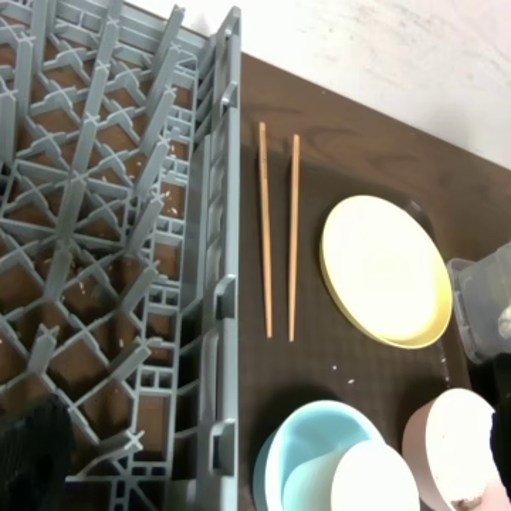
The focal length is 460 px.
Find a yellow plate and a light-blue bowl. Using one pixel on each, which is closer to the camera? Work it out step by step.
Yellow plate: pixel (381, 261), depth ≈ 53.4 cm
Light-blue bowl: pixel (324, 426), depth ≈ 37.8 cm
Compare the depths: 37.8 < 53.4
Answer: light-blue bowl
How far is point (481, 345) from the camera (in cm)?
55.2
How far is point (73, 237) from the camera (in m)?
0.359
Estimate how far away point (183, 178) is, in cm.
43.6
